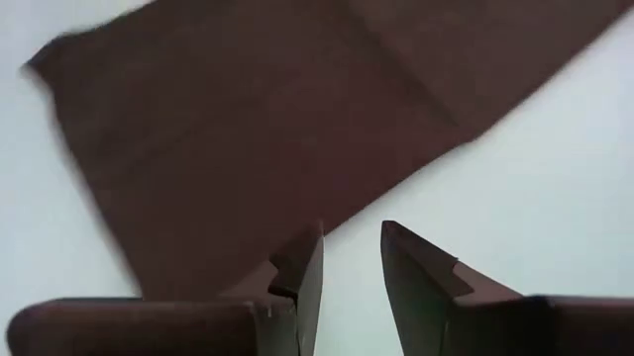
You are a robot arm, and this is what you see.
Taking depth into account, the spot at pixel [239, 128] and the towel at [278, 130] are 3 centimeters apart.
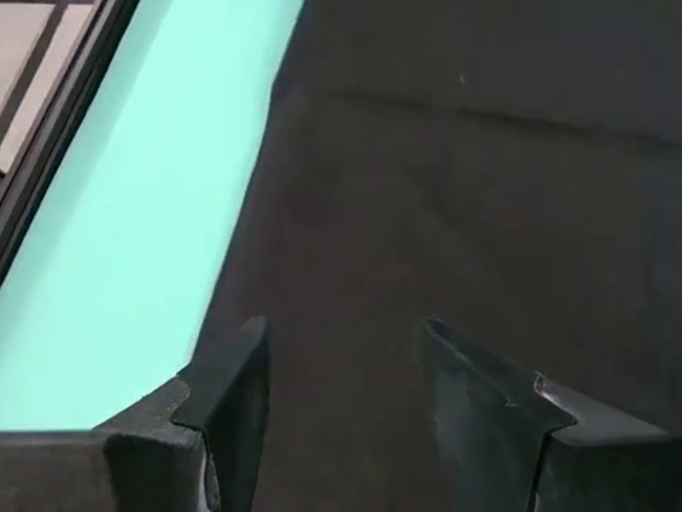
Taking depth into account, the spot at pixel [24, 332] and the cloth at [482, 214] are 29 centimeters apart.
